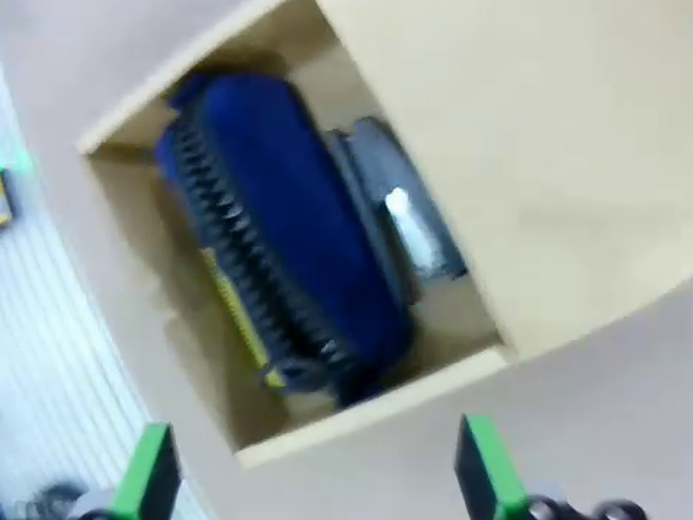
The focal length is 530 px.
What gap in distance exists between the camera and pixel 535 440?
0.338 meters

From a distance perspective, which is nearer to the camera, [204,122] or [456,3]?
[456,3]

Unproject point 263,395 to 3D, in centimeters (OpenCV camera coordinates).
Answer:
(-6.1, 10.0, 37.8)

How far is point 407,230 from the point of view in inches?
12.74

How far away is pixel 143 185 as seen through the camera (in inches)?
14.37

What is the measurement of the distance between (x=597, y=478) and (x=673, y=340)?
111 millimetres

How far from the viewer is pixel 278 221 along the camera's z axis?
0.916 ft

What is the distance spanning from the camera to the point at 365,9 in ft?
0.829

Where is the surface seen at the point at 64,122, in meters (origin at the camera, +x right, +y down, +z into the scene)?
(-0.252, -0.127, 0.419)

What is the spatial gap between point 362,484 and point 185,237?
233 millimetres

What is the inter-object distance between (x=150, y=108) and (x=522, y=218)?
23.1 centimetres

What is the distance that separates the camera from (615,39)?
224 mm

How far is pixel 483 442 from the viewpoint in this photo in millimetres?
133

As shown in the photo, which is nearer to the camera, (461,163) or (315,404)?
(461,163)

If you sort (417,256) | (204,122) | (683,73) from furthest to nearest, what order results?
(417,256) → (204,122) → (683,73)

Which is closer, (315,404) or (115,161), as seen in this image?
(115,161)

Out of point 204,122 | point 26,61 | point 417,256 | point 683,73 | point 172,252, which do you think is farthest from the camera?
point 26,61

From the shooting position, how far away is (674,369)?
304 millimetres

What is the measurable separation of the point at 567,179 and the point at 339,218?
0.461ft

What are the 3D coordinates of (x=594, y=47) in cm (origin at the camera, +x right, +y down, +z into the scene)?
(12.4, -10.5, 22.7)

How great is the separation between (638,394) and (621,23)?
0.234 metres

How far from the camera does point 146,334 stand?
0.421 meters

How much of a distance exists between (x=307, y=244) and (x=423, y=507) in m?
0.227
